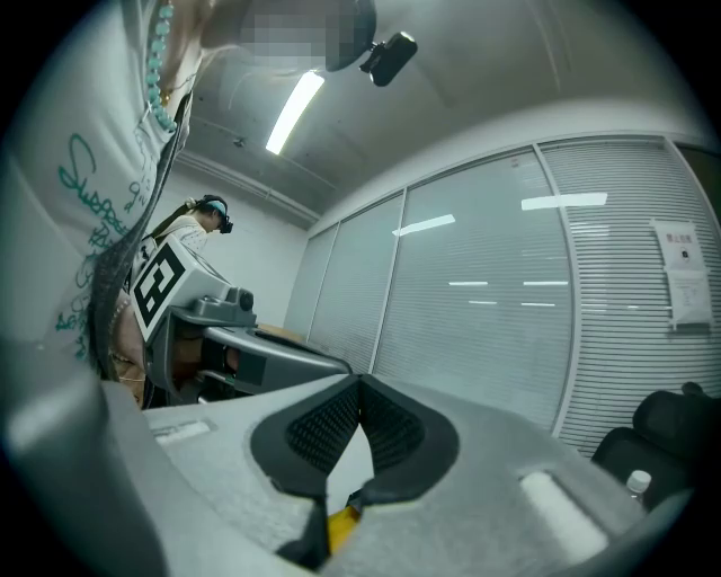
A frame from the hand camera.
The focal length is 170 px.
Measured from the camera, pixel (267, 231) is 2.78 m away.
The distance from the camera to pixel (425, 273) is 1.10 m.
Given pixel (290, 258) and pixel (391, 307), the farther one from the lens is pixel (290, 258).
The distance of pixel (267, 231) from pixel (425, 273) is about 2.89 m.
